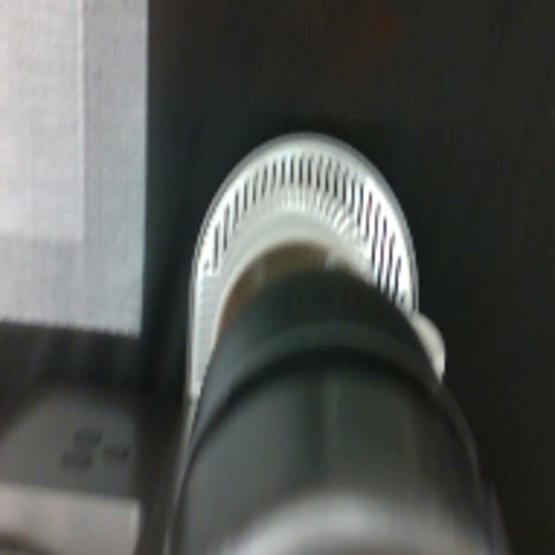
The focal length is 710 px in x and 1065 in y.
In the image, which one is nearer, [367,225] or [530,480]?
[367,225]

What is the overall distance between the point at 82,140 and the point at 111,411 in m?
0.121

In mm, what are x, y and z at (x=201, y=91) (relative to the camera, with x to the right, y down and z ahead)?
(-50, -82, 471)

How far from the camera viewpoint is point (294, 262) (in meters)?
0.374

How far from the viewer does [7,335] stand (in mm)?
501

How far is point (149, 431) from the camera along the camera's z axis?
0.441 meters

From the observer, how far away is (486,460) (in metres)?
0.507

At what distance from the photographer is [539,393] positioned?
501 millimetres

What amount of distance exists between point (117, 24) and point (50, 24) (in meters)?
0.043

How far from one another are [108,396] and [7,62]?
159 millimetres

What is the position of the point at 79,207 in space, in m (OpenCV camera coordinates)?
(-0.133, -0.031, 0.486)

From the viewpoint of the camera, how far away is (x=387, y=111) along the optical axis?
0.472 meters

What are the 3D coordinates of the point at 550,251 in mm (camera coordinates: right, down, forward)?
(186, -12, 485)

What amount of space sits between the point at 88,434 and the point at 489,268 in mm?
272

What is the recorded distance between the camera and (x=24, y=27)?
468mm

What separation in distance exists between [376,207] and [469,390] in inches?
4.61

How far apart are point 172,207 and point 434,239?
0.178 m

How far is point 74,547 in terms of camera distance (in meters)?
0.378

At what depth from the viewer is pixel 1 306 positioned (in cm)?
49.8
